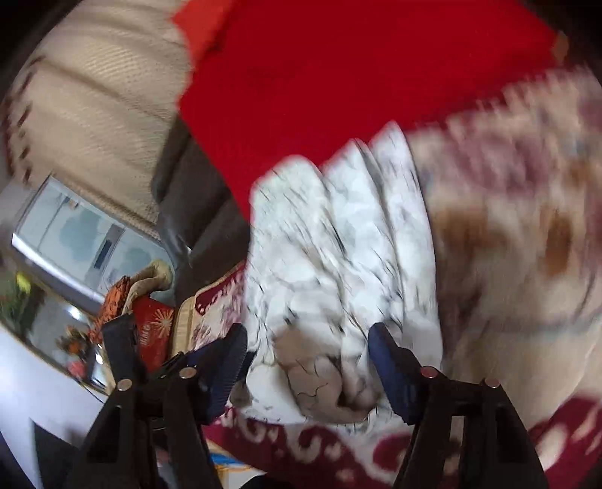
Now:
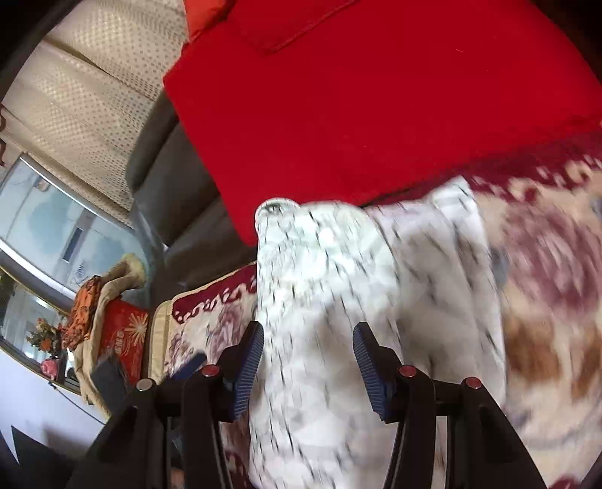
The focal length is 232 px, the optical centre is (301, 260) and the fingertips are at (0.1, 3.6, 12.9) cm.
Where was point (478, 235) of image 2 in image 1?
[405, 159]
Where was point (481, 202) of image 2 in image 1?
[412, 139]
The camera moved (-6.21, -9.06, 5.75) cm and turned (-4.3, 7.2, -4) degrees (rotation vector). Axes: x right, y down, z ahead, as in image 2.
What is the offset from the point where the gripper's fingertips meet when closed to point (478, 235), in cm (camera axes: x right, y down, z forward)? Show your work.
Match in image 1: (405, 159)
Lens distortion: too large to triangulate
Depth by eye ≈ 15.1 cm
Right of the camera ≈ 14.8 cm
Down from the camera ≈ -2.1 cm
Offset = (right, down, depth) − fingertips = (14.8, -2.1, 15.1) − (0.1, 3.6, 12.9) = (14.7, -5.7, 2.2) cm
Between the fingers? no
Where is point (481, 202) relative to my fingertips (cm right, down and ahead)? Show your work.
Match in image 1: (412, 139)
Lens distortion: too large to triangulate
Depth by eye ≈ 18.4 cm
Right of the camera ≈ 18.9 cm
Down from the camera ≈ -6.1 cm
Offset = (right, down, depth) − fingertips = (18.9, -6.1, 18.4) − (0.1, 3.6, 12.9) = (18.8, -9.7, 5.5) cm
Between the fingers? no
